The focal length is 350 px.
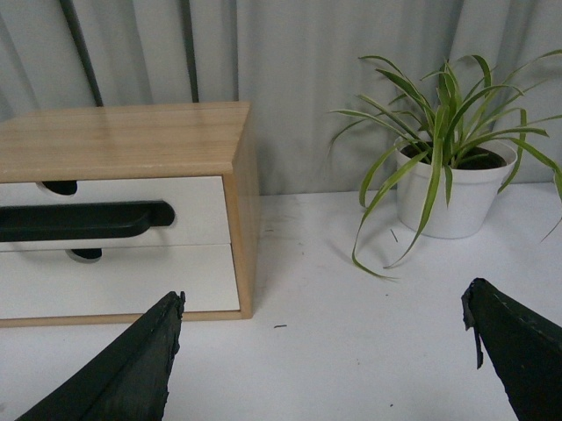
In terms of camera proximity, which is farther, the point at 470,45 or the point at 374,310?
the point at 470,45

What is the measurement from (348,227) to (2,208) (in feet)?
1.54

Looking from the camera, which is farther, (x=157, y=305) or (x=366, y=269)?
(x=366, y=269)

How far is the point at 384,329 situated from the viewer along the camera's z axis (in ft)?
1.35

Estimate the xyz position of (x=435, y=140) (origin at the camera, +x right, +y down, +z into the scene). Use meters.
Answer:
(0.210, -0.101, 0.475)

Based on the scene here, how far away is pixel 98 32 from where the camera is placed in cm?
51.6

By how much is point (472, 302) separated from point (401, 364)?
0.31 meters

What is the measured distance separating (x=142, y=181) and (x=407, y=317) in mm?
340

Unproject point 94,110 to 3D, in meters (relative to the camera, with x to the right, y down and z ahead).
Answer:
(-0.285, -0.158, 0.529)

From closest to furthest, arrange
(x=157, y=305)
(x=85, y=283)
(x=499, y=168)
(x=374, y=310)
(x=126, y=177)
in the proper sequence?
(x=157, y=305) < (x=126, y=177) < (x=85, y=283) < (x=374, y=310) < (x=499, y=168)

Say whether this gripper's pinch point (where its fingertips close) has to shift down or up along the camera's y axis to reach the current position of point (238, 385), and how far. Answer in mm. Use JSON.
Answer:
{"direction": "down", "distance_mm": 152}

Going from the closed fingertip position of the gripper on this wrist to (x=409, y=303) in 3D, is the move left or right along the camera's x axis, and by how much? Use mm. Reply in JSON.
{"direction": "right", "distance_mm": 156}

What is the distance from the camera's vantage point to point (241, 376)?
0.36m

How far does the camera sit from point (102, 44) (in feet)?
1.72

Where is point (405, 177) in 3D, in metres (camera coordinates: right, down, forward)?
(0.197, -0.059, 0.556)

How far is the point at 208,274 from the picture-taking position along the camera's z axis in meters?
0.39

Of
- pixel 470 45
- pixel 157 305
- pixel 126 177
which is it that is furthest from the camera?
pixel 470 45

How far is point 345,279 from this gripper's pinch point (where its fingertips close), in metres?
0.40

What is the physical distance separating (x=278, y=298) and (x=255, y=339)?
7.1cm

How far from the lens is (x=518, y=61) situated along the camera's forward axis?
55.5 cm

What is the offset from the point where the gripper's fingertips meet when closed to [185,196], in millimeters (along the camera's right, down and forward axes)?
(-99, -40, 235)

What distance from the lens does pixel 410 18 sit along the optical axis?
1.757ft

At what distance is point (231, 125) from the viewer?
42.3cm

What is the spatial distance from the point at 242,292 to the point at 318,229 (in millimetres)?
232

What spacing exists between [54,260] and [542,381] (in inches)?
16.81

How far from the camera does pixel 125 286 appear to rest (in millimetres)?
398

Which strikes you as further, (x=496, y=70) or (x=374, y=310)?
(x=496, y=70)
